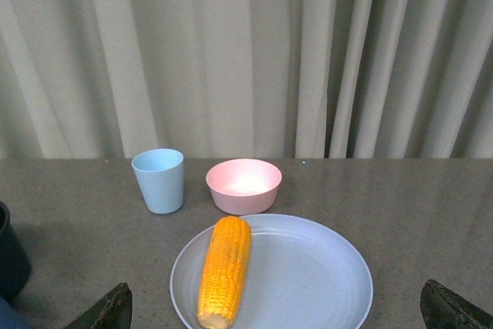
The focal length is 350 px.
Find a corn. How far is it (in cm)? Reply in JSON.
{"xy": [223, 278], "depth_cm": 36.9}
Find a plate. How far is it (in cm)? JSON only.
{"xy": [308, 296], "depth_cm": 39.9}
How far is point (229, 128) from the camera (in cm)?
68.5
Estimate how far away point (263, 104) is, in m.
0.660
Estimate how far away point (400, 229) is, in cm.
51.4
